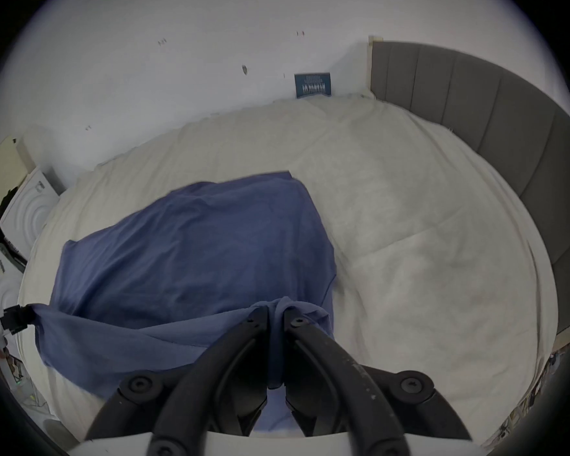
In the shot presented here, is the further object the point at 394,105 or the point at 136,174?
the point at 394,105

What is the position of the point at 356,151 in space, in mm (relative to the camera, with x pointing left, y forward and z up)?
(-135, 315, 144)

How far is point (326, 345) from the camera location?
66 mm

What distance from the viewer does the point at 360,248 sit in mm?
199

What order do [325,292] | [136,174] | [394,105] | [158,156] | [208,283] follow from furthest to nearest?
[394,105] > [158,156] > [136,174] > [208,283] > [325,292]

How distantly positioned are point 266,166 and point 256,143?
0.114 metres

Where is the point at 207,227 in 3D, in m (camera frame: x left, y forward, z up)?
(0.102, 0.228, 0.001)

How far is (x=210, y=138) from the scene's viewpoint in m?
0.471

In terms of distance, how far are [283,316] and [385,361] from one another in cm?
12.5

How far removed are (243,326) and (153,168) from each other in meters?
0.524

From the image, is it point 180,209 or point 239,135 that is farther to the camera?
point 239,135

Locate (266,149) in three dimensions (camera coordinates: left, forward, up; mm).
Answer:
(38, 360, 163)

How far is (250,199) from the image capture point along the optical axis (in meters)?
0.237

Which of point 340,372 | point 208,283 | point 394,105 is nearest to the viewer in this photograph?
point 340,372

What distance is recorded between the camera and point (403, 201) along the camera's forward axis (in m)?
0.230

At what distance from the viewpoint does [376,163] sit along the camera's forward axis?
288mm

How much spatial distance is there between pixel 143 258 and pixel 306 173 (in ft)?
0.930

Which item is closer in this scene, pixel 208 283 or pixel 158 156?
pixel 208 283

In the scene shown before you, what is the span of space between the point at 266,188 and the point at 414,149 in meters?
0.328

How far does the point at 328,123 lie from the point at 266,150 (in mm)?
200

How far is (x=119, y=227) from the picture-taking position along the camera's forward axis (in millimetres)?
262

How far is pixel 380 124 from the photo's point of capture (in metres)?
0.391

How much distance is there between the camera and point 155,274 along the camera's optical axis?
0.643 ft
